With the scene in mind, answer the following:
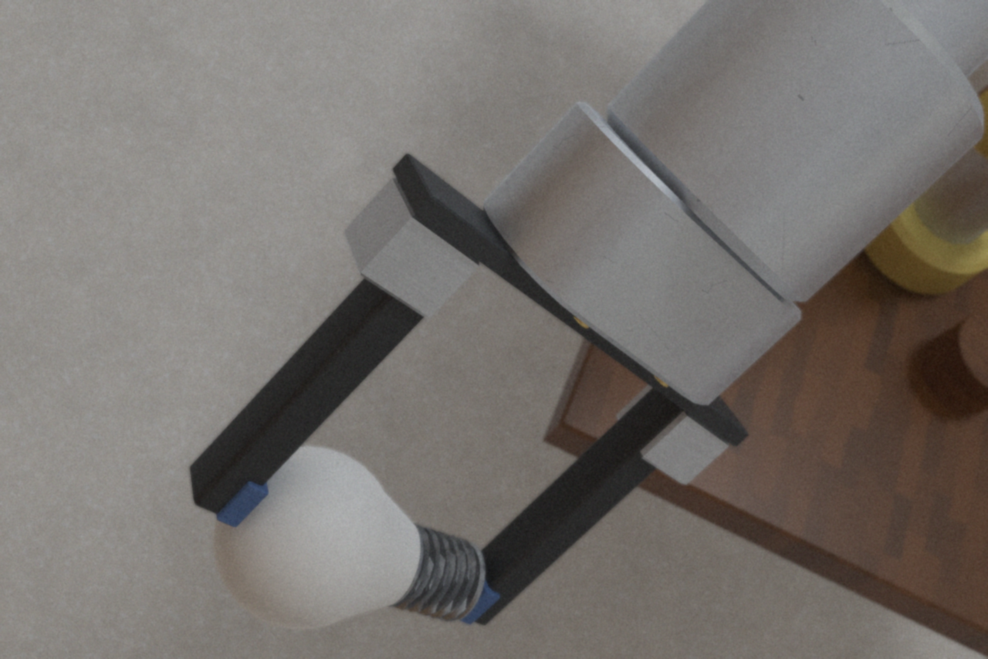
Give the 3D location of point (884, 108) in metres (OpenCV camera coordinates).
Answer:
(0.084, -0.048, 0.225)

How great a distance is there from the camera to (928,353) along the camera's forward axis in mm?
580

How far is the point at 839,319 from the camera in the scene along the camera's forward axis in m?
0.581

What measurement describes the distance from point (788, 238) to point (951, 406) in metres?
0.391

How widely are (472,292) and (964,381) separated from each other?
0.836 m

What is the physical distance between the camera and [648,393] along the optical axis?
310 millimetres

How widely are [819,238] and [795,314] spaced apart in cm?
3.4

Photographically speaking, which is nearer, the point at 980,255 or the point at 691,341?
the point at 691,341

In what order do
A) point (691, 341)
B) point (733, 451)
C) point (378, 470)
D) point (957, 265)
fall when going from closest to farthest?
point (691, 341) < point (733, 451) < point (957, 265) < point (378, 470)

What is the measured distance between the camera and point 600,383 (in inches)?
20.72

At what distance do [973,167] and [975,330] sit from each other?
3.44 inches

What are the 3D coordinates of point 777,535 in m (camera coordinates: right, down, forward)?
(0.143, 0.103, 0.524)

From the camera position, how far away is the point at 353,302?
0.833 ft

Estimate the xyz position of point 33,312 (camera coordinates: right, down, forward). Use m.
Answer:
(-0.523, -0.020, 1.184)

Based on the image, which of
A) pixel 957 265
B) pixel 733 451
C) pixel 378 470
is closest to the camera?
pixel 733 451

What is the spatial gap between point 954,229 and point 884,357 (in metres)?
0.079

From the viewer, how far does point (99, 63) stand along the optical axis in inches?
52.43

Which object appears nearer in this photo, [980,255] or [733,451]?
[733,451]

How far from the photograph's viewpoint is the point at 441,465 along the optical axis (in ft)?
4.058

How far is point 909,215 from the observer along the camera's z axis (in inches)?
22.77

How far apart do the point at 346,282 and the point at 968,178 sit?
0.871 metres

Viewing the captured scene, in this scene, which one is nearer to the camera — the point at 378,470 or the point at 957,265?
the point at 957,265

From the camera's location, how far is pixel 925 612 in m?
0.534
